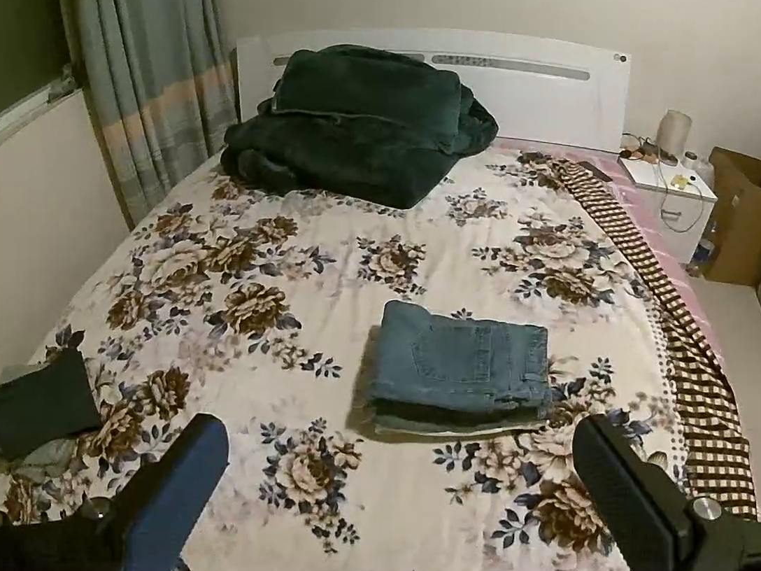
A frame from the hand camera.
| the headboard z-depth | 1.62 meters |
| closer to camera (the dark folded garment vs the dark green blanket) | the dark folded garment |
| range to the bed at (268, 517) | 0.64 meters |
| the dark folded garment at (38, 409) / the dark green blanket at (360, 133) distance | 1.28 meters |
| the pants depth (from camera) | 0.77 meters |
